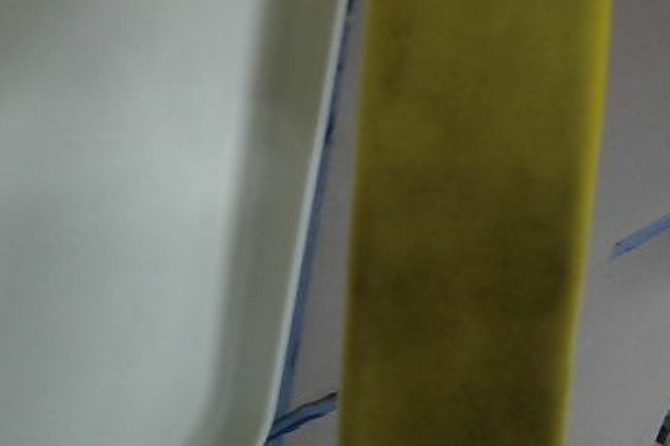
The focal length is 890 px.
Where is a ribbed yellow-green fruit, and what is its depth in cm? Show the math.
Pixel: (489, 16)
Endpoints: (357, 172), (592, 190)
Span in the image = sqrt((592 - 357)^2 + (190 - 172)^2) = 236 px
Actual span: about 2.8 cm
Depth = focal length * actual span / span in the image = 890 * 2.8 / 236 = 10.6 cm
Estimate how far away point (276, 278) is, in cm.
22.4
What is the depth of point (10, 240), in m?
0.17
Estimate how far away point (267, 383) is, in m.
0.24
